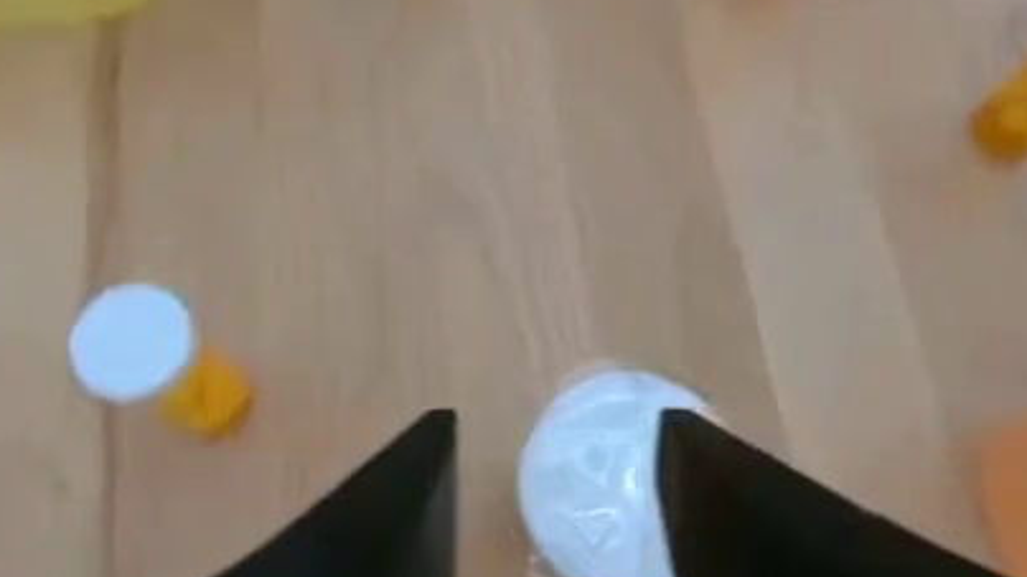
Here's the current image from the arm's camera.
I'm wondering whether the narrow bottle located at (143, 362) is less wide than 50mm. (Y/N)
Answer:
Y.
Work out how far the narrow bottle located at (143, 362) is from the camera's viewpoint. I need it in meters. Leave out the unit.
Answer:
0.174
